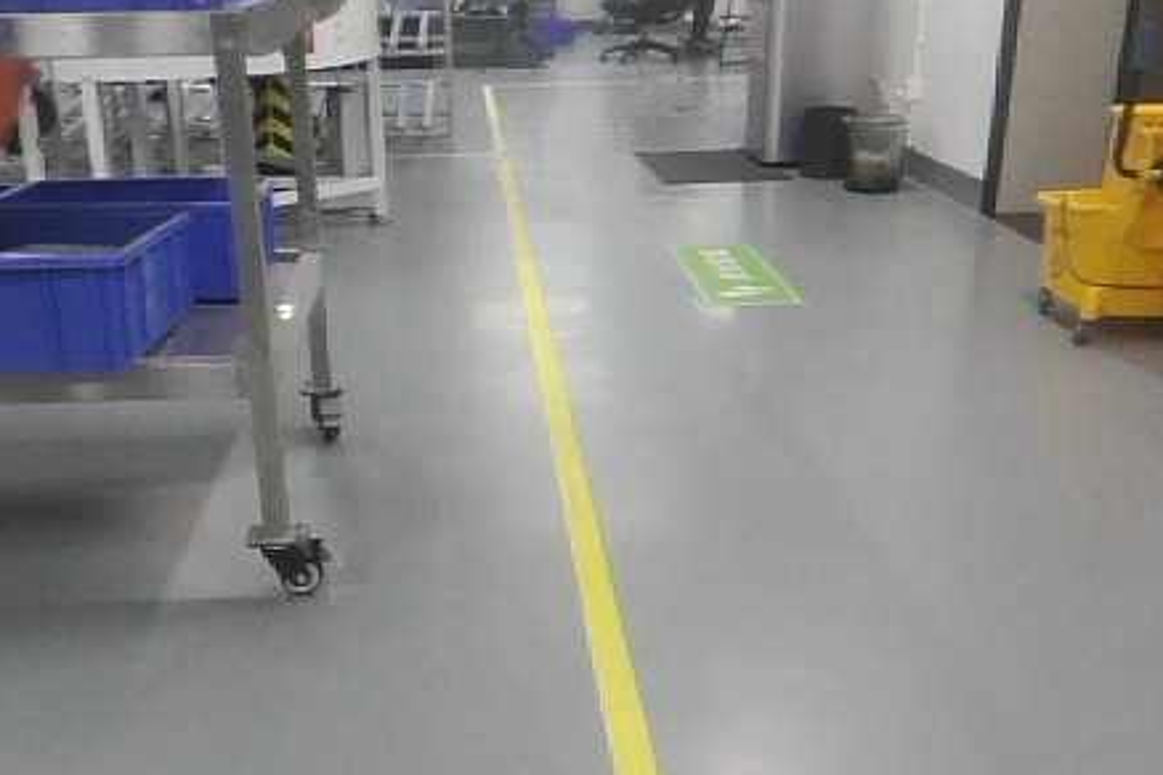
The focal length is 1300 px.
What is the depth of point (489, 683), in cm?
191.7
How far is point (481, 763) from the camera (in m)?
1.69
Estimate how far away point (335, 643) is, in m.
1.98
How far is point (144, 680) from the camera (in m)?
1.91
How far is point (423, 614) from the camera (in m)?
2.06
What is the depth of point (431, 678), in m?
1.94
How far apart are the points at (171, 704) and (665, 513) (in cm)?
100.3
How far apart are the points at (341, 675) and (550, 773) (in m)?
0.39
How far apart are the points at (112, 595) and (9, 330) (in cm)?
47.2
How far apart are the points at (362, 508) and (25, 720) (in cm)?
75.2
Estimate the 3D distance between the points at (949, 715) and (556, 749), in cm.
55.6
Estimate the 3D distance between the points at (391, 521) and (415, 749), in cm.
71.8
